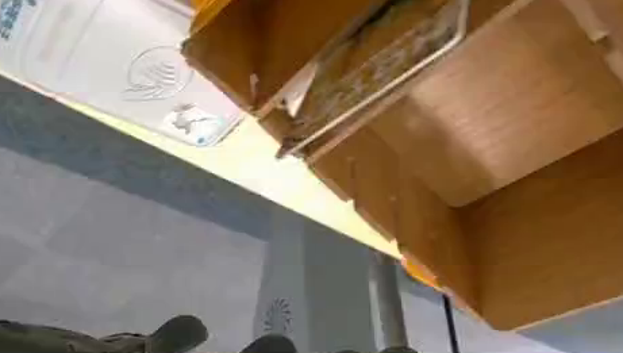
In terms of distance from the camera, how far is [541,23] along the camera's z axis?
0.675 feet

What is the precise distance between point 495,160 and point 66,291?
7.703 ft

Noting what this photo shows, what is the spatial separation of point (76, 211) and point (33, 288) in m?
0.688

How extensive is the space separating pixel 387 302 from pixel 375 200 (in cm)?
139.1

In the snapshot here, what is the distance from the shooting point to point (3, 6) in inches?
8.65

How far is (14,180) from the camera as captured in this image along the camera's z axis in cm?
160.5

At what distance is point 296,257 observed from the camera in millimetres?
1285

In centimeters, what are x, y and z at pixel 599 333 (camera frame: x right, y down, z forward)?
(148.9, 82.3, 313.7)

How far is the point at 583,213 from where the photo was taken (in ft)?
0.739

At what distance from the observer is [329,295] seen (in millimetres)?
1251

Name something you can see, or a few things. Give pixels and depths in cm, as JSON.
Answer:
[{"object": "printed logo", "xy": [157, 75], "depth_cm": 25.4}]

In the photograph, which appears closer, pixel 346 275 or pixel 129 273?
pixel 346 275

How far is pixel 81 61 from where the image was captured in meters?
0.242

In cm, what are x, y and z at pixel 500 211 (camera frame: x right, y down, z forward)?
(7.8, 1.5, 25.1)

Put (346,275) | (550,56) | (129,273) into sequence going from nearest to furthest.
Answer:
1. (550,56)
2. (346,275)
3. (129,273)

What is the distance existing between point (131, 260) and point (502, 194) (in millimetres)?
2001

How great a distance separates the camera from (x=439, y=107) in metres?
0.233
